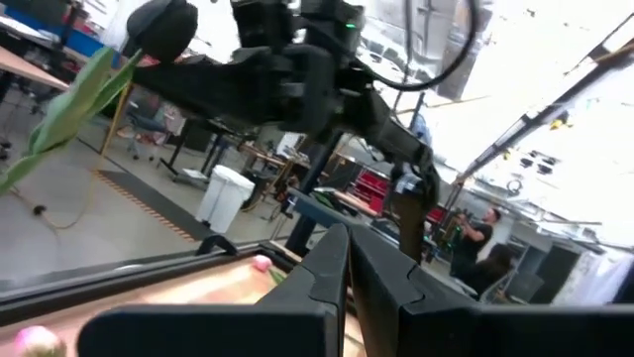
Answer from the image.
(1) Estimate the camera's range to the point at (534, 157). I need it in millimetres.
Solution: Approx. 4586 millimetres.
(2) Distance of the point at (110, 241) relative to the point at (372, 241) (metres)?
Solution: Approx. 2.61 metres.
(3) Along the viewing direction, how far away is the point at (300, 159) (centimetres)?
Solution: Approx. 583 centimetres.
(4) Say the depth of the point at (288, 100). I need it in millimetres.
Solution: Approx. 246 millimetres.
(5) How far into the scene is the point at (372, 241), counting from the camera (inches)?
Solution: Approx. 4 inches.
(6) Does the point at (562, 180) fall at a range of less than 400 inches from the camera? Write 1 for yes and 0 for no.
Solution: 1
